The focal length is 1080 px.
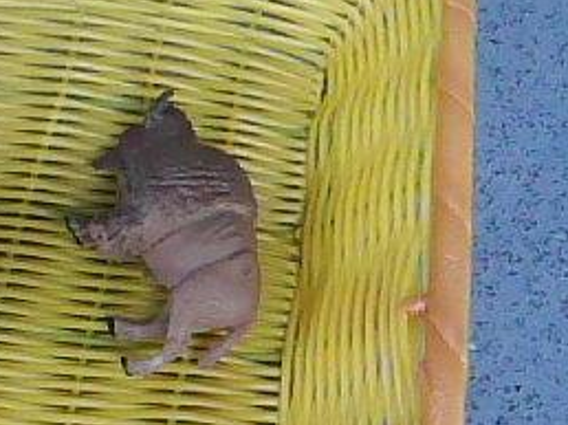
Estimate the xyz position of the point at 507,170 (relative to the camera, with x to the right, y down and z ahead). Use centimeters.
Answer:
(8.1, -1.5, 41.3)

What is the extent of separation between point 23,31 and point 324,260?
14.0 centimetres

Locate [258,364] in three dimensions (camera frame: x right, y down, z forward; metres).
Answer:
(-0.008, 0.051, 0.360)

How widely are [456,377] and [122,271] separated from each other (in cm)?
12.2

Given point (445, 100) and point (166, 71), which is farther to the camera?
point (166, 71)

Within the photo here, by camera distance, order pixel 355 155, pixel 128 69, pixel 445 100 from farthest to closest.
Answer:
pixel 128 69 → pixel 355 155 → pixel 445 100

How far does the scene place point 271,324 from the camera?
0.37 m

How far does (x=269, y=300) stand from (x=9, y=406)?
0.307 ft

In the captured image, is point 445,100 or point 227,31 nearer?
point 445,100

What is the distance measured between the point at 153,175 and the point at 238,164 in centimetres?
4.2

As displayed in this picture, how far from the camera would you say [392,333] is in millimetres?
325

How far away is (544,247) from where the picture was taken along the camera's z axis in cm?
40.3

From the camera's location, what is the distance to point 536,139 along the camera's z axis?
420 millimetres

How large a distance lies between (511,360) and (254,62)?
0.14 meters

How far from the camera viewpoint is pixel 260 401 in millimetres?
354

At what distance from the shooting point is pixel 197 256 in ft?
1.14

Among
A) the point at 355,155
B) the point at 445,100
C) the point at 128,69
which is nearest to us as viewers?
the point at 445,100

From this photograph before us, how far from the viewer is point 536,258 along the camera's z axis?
0.40 meters

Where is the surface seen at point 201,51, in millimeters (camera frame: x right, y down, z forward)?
(-31, -59, 403)

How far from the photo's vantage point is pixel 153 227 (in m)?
0.35

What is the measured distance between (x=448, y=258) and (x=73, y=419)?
0.421ft

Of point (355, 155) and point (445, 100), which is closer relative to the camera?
point (445, 100)

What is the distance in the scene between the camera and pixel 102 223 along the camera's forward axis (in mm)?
349
